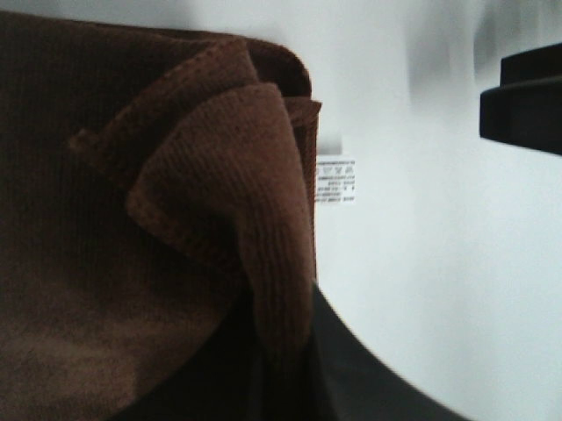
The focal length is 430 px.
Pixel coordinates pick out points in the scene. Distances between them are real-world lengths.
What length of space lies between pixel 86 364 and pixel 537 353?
354 mm

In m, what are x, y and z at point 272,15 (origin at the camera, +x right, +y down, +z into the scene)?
(-0.003, -0.079, 0.194)

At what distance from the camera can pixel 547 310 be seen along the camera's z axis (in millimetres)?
356

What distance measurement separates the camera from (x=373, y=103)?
0.234m

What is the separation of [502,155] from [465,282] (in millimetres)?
90

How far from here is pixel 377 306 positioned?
0.261 metres

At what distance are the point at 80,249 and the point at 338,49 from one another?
0.486 ft

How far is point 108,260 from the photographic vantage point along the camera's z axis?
16.5cm

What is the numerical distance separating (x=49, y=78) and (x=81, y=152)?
1.04 inches

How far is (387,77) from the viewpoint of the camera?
23.5cm

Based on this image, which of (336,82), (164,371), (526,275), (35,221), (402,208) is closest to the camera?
(35,221)

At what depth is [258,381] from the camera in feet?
0.231

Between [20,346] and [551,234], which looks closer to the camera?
[20,346]

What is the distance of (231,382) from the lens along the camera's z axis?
0.226ft

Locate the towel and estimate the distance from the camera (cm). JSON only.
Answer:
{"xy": [133, 264], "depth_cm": 16.8}

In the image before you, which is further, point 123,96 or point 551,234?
point 551,234

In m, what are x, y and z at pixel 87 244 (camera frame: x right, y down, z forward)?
(-0.071, 0.020, 0.161)

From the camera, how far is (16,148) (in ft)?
0.481
